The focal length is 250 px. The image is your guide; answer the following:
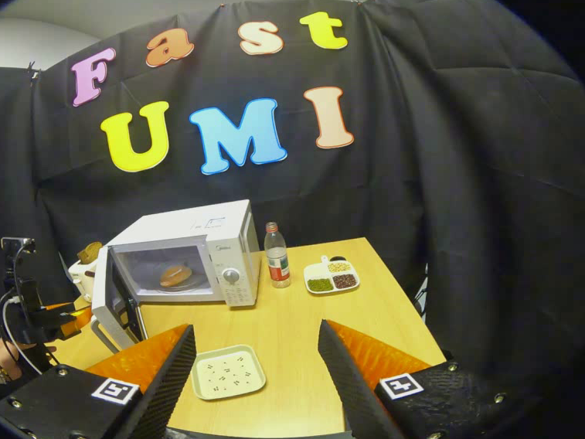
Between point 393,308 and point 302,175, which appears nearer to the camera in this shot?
point 393,308

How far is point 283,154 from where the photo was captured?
911 mm

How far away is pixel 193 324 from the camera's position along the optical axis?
570 millimetres

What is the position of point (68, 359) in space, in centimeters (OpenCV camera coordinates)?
(-60.7, 45.5, 36.0)

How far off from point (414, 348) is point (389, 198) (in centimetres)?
69.4

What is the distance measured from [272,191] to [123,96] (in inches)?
31.01

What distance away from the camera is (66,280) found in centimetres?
84.1

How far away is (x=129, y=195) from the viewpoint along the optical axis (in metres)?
0.856

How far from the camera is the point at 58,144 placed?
70.1 centimetres

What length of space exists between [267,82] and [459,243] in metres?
0.955

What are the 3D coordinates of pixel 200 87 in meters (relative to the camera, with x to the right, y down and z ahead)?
(-0.331, -0.585, 0.782)

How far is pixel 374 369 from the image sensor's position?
0.088 m

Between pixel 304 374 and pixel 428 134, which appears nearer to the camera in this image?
pixel 304 374

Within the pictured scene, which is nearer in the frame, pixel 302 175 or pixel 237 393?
pixel 237 393

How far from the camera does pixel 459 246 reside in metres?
0.701

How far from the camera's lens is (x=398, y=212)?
3.133ft

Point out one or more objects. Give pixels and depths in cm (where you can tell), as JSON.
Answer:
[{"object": "microwave", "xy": [209, 246], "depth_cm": 55.2}, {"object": "thin cable", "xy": [6, 314]}]

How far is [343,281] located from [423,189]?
1.603 ft
